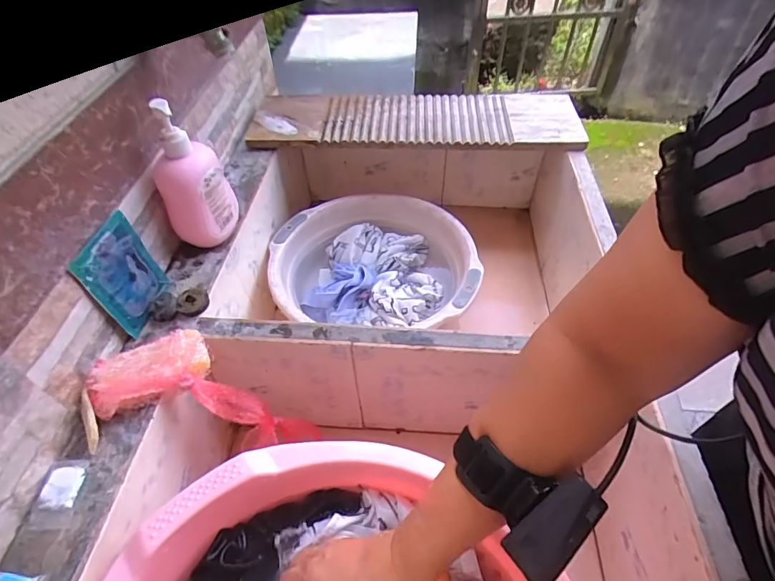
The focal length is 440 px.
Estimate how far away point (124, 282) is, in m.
0.48
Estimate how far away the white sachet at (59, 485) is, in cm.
39.8
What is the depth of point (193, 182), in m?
0.53
